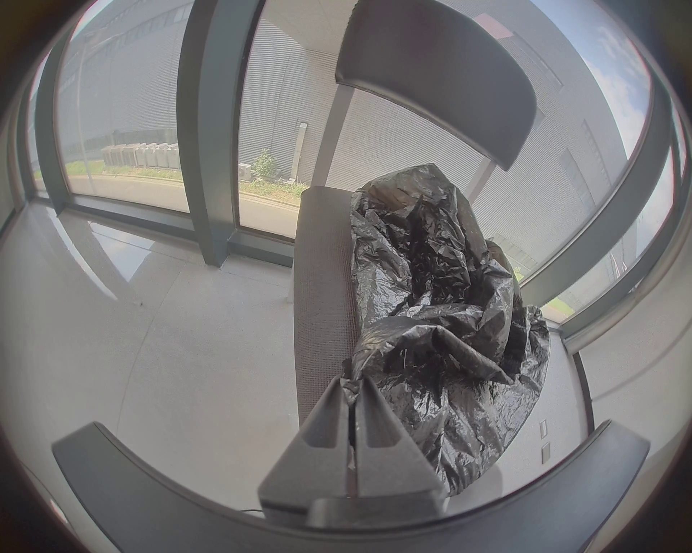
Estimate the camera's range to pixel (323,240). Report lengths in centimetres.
20.6 centimetres

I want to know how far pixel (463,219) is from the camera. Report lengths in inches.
6.0 inches

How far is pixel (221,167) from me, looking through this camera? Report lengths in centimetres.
40.3 centimetres

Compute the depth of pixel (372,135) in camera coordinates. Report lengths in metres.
0.402 metres

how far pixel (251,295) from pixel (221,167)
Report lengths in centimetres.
40.5 centimetres

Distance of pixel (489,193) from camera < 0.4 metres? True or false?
false

